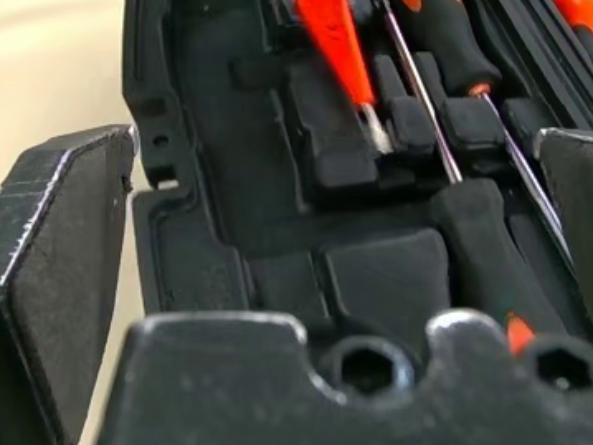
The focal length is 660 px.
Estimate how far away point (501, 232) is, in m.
0.187
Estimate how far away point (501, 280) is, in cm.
17.8
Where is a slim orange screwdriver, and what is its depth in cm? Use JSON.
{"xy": [322, 2], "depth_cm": 23.3}
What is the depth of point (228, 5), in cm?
26.6
